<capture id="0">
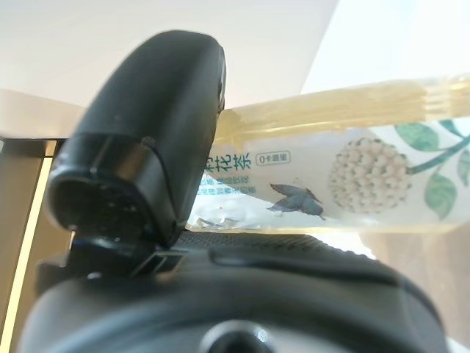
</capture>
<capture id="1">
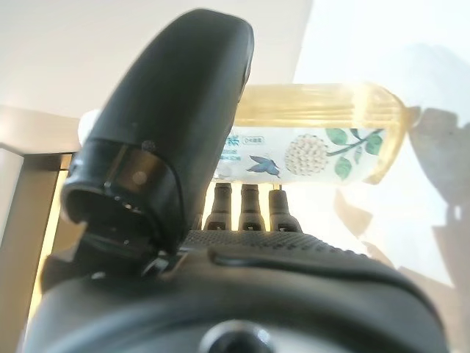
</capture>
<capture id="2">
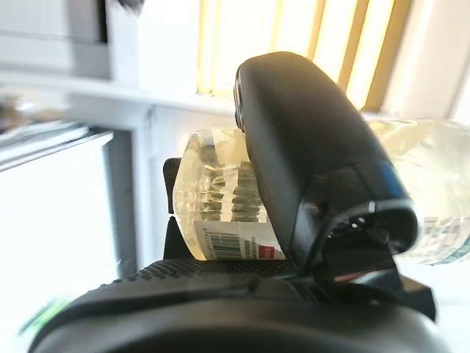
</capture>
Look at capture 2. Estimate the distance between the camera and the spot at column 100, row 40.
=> 338 millimetres.
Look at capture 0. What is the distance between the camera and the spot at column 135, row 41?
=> 269 millimetres.
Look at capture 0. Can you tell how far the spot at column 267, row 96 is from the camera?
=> 347 millimetres.
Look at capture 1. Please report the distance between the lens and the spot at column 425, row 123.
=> 93 millimetres.
